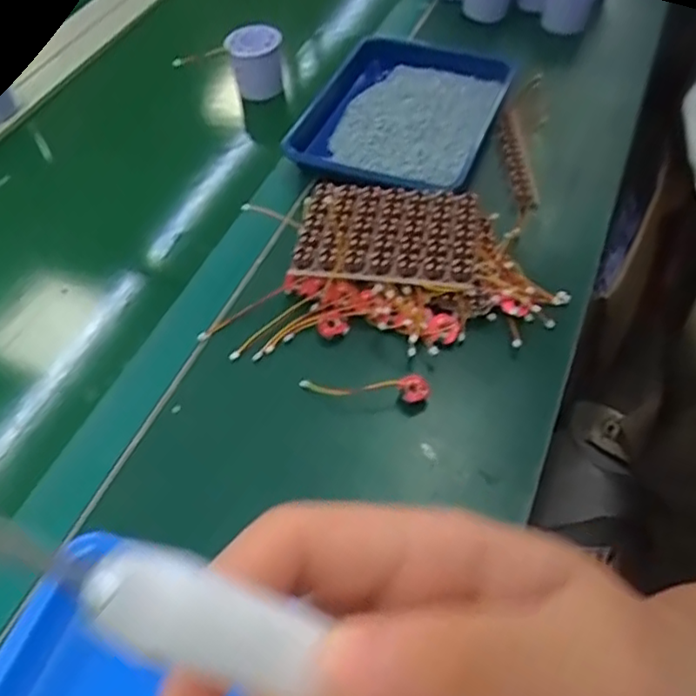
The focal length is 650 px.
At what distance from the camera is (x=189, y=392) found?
0.451 metres

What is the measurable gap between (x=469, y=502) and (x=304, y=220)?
248 millimetres

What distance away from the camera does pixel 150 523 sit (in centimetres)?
41.3

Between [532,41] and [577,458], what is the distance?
722 mm

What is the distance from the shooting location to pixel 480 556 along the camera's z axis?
5.31 inches

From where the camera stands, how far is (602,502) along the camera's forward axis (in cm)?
115.2

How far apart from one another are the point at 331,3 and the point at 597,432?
1090 mm

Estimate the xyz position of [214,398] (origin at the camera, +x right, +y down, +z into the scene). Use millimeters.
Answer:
(-92, 35, 449)

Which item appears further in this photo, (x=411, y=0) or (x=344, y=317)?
(x=411, y=0)

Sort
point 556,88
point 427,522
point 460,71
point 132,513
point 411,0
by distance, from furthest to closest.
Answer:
1. point 411,0
2. point 556,88
3. point 460,71
4. point 132,513
5. point 427,522

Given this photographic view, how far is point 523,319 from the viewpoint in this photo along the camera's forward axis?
47.1cm

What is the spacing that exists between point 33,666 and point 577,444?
103.8cm

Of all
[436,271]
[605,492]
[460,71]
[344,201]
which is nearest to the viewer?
[436,271]

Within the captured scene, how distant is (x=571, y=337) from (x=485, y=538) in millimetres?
367

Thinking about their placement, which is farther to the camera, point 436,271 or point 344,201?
point 344,201

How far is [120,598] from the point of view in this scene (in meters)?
0.100

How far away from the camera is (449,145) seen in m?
0.616

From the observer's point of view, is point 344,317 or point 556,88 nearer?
point 344,317

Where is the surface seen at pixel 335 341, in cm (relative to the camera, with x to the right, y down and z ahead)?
(-0.9, -0.5, 47.8)

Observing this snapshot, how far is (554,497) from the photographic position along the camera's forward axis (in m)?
1.146

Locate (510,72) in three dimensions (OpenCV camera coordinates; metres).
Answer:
(0.164, -0.278, 0.658)

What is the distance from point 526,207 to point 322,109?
214 mm

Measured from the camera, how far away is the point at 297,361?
0.468m
